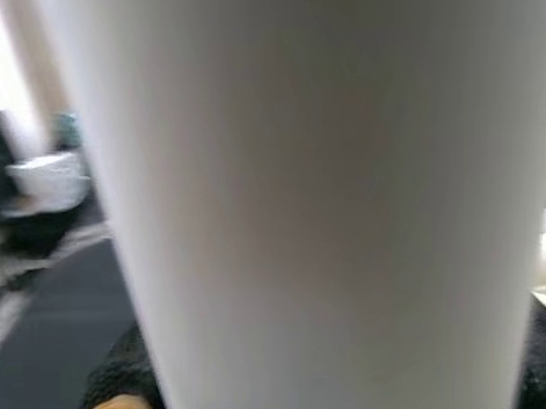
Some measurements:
Find the depth of the surface at [116, 121]. No need to be exact.
=> 49 millimeters
Checking: how far is the surface at [347, 155] from my camera right now? No need to be exact.
=> 43 millimeters
How far back from the lens is the surface at [444, 172]? No need to be exact.
=> 44 millimeters
